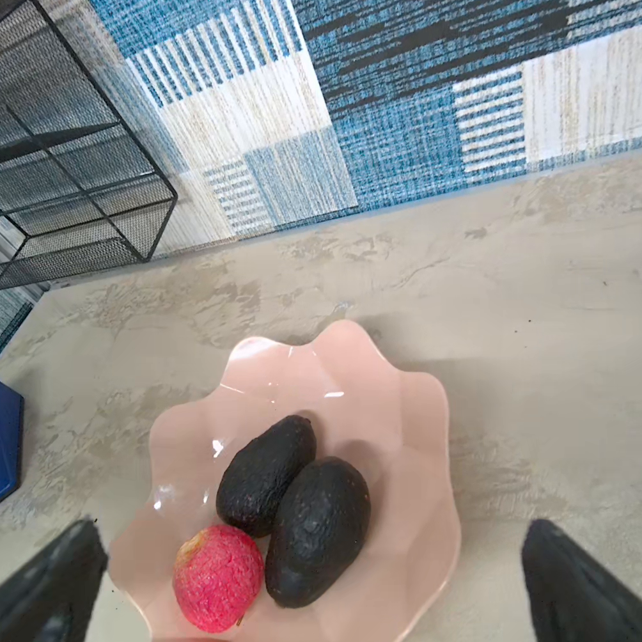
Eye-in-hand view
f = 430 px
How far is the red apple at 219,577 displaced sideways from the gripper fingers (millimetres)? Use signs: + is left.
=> 57
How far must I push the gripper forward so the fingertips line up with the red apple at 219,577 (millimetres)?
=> 109
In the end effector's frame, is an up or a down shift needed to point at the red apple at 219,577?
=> down
